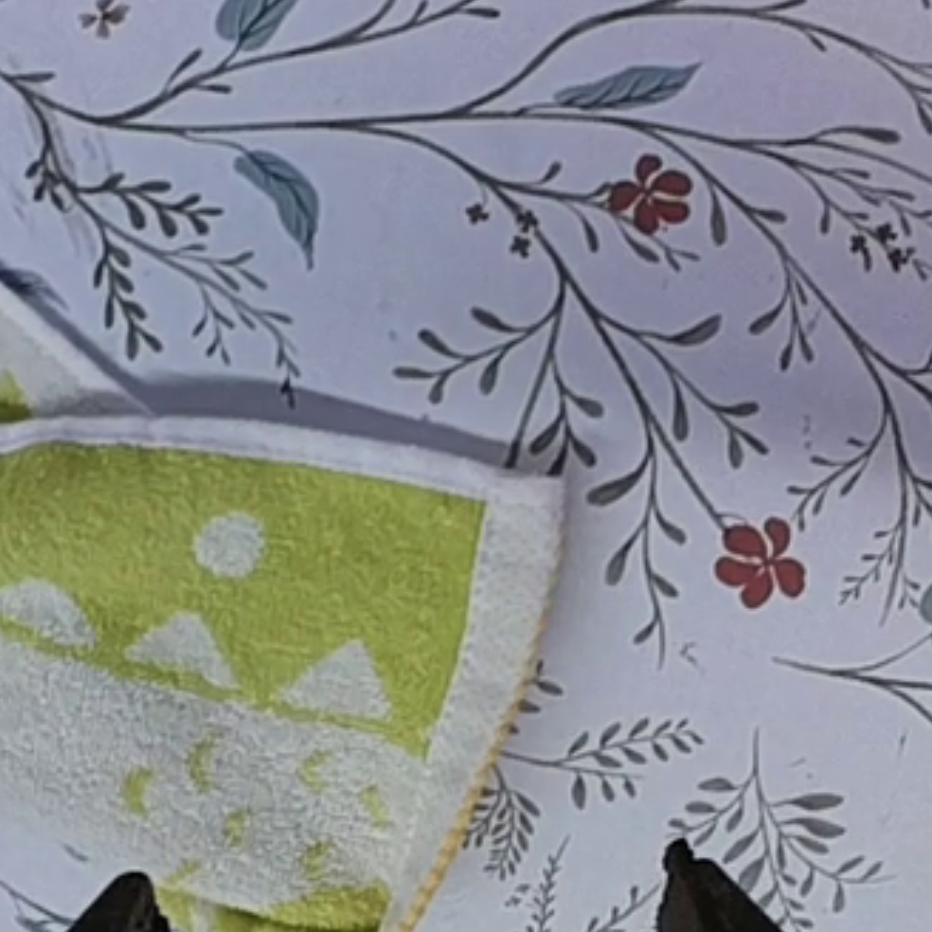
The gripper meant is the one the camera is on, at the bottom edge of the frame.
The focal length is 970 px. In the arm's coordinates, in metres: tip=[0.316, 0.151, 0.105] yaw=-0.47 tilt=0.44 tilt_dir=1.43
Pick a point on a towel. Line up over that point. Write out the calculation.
Towel: at (223, 652)
Where the gripper would land: (479, 690)
Gap right in the picture ≈ -0.052 m
Gap up in the picture ≈ 0.003 m
Picture right, in the arm's axes = (cos(yaw), sin(yaw)) = (cos(-0.47), sin(-0.47)) = (0.892, -0.453)
Picture up, in the arm's axes = (-sin(yaw), cos(yaw)) = (0.453, 0.892)
Move = gap right × picture right + gap up × picture up = -0.052 × (0.892, -0.453) + 0.003 × (0.453, 0.892) = (-0.045, 0.026) m
Goal = tip + move = (0.316, 0.151) + (-0.045, 0.026) = (0.271, 0.177) m
Distance to move = √((-0.045)² + 0.026²) = 0.052 m
Lined up before the move (within 0.02 m)? 0.052 ≥ 0.02, so no
